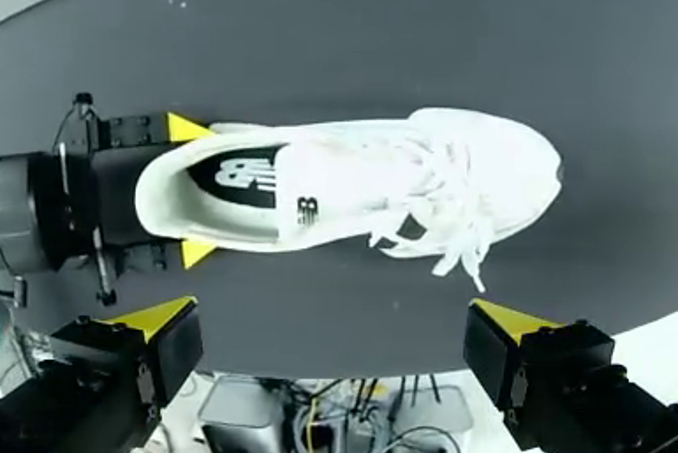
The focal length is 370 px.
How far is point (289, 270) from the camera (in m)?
0.31
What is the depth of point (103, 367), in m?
0.06
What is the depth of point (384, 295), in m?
0.31
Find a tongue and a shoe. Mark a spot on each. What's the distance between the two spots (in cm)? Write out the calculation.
Tongue: pixel (330, 180), depth ≈ 19.8 cm
Shoe: pixel (441, 182), depth ≈ 21.2 cm
Gap across the image ≈ 6.5 cm
Depth gap = 21.2 − 19.8 = 1.4 cm
Total distance = √(gap across the image² + depth gap²) = √(6.5² + 1.4²) = 6.6 cm
